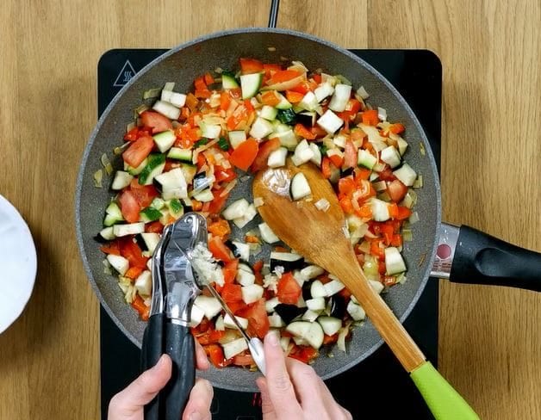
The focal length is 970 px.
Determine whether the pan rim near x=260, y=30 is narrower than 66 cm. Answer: yes
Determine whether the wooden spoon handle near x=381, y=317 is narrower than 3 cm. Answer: yes
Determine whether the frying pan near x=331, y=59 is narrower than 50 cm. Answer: yes
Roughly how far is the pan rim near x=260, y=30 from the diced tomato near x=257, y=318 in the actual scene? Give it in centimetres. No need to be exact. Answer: 23 cm
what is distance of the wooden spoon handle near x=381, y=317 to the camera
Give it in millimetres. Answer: 716 mm
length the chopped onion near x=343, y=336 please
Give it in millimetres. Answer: 24 mm
